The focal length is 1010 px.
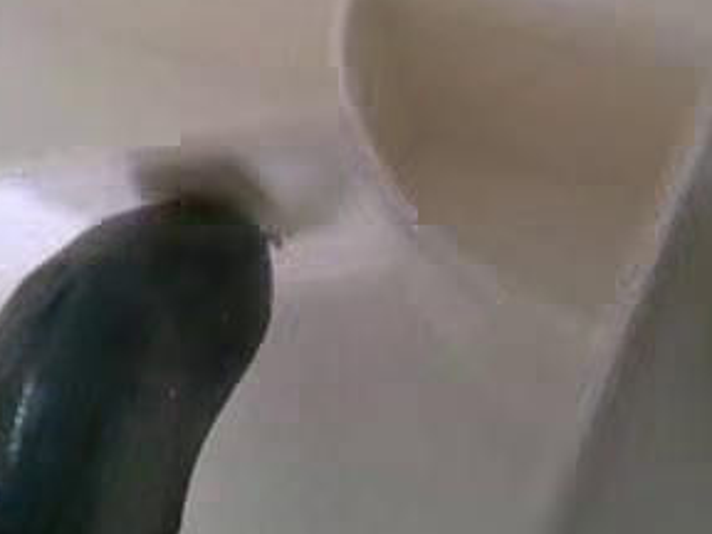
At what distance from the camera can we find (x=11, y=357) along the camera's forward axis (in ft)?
0.225

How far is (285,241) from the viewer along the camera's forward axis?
104mm

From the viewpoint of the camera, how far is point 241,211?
0.102m

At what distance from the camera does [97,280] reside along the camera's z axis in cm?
7.7
